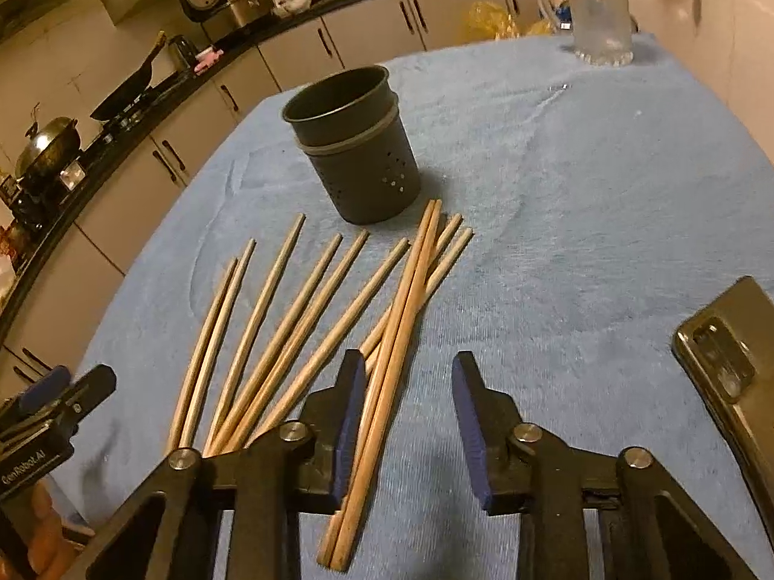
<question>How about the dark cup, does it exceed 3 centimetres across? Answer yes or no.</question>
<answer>yes</answer>
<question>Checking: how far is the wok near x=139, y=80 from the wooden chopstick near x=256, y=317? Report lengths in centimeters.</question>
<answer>approximately 137.9 centimetres</answer>
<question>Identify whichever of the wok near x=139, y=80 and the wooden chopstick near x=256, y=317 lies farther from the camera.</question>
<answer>the wok</answer>
